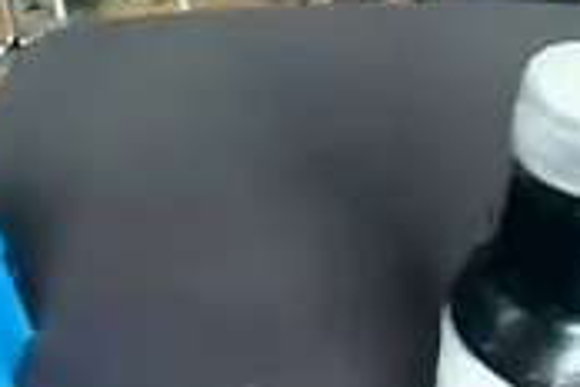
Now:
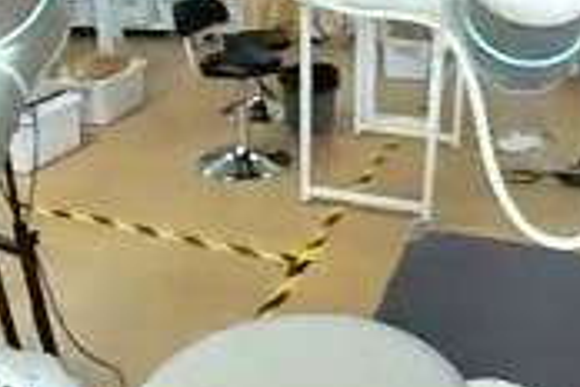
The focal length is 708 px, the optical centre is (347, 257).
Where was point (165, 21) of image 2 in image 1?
out of view
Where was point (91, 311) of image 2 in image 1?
out of view
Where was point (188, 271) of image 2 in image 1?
out of view
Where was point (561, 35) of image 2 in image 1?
out of view
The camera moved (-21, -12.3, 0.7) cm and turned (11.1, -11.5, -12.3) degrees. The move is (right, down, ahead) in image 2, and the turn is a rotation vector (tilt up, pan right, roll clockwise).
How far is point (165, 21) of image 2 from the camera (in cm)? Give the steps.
In image 1: out of view, so can't triangulate
Estimated depth ≈ 413.9 cm
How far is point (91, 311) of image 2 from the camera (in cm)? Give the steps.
In image 1: out of view, so can't triangulate
Estimated depth ≈ 186.0 cm
